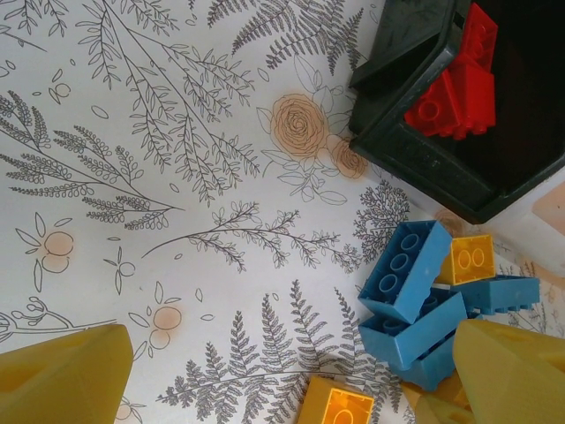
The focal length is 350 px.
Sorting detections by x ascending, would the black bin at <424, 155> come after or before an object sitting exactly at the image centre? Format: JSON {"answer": "after"}
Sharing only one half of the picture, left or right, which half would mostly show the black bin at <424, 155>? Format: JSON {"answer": "right"}
